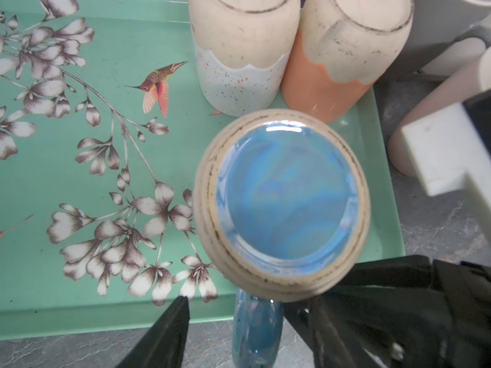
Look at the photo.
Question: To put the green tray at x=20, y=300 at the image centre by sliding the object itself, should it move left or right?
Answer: right

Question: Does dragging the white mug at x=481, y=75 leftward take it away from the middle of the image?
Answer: no

